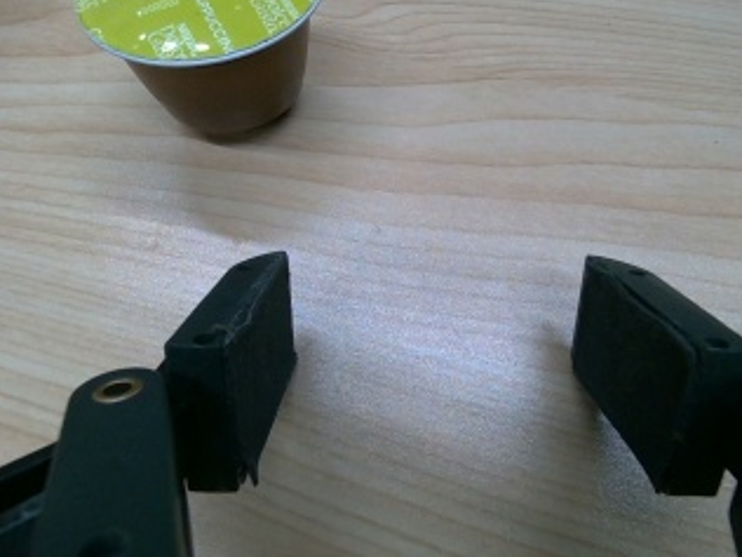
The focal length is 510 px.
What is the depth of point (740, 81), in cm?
14.9
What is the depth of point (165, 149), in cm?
13.5
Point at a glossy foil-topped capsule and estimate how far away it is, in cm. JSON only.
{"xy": [212, 45], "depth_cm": 10.0}
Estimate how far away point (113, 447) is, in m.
0.052
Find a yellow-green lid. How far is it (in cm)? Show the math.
Pixel: (165, 29)
Opposite edges: (85, 29), (292, 29)
Span in the image = 292 − 85 = 207 px
True span ≈ 4.2 cm
Depth = focal length × true span / span in the image = 510 × 4.2 / 207 = 10.3 cm
